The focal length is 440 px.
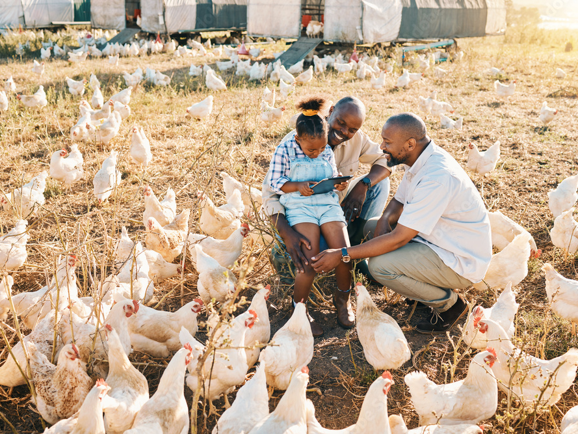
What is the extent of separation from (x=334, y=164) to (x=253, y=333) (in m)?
1.39

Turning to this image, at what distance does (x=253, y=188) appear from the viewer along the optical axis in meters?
4.48

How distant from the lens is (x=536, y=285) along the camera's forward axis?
3.52 metres

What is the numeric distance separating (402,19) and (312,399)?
14.1m

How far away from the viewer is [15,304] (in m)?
2.82

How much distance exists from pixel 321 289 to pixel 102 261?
5.46 ft

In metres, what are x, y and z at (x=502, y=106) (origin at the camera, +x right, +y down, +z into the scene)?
(4.26, -2.21, 8.80)

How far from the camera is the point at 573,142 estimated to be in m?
6.64

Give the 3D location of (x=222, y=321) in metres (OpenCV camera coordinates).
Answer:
(-0.24, 0.38, 1.59)

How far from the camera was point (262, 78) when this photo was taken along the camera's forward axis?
10.4m

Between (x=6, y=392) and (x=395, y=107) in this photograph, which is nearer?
(x=6, y=392)

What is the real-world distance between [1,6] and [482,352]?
23147 mm

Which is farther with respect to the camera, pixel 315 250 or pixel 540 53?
pixel 540 53

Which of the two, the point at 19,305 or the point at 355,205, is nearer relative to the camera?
the point at 19,305

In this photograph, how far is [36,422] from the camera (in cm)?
228

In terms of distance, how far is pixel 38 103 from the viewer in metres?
7.47

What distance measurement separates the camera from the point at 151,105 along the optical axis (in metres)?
8.03

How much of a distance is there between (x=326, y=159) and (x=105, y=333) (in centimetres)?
185

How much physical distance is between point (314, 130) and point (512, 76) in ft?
35.1

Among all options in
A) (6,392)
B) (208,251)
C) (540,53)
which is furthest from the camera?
(540,53)

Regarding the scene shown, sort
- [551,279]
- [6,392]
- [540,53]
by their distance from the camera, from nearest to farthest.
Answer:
[6,392] → [551,279] → [540,53]

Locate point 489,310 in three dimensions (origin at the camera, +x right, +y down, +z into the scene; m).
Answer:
(1.23, 0.58, 2.71)

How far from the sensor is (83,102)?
6708 mm
